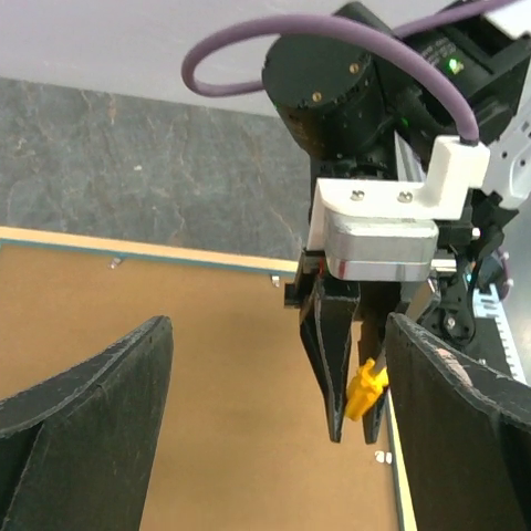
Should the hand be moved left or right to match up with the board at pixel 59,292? left
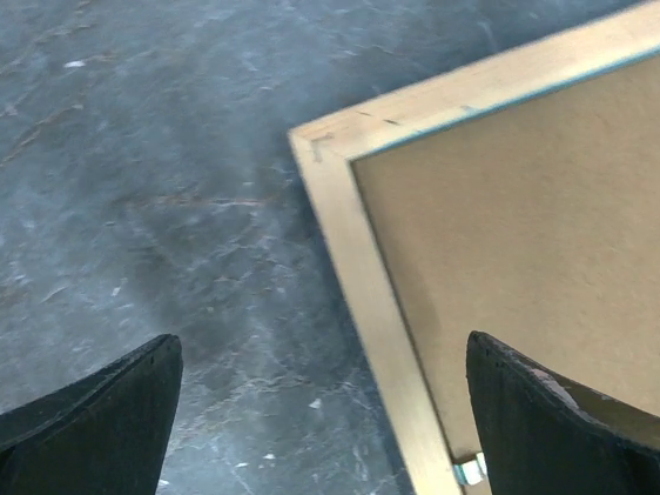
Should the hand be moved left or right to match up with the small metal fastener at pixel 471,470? right
